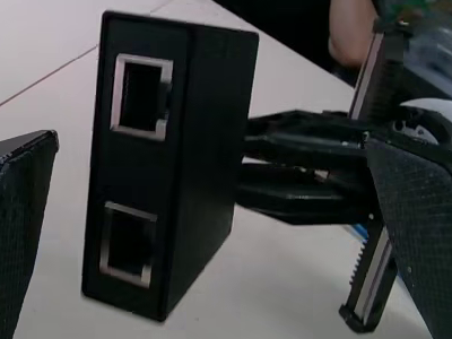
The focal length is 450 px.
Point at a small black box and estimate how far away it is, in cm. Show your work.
Position in the image: (174, 79)
Endpoints: (141, 314), (181, 23)
Size in pixels = √((181 − 141)² + (314 − 23)²) = 294 px
Actual size ≈ 6.1 cm
Depth = focal length × actual size ÷ size in pixels = 450 × 6.1 ÷ 294 = 9.3 cm
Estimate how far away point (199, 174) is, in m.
0.099
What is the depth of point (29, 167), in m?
0.086
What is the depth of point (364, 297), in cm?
15.2
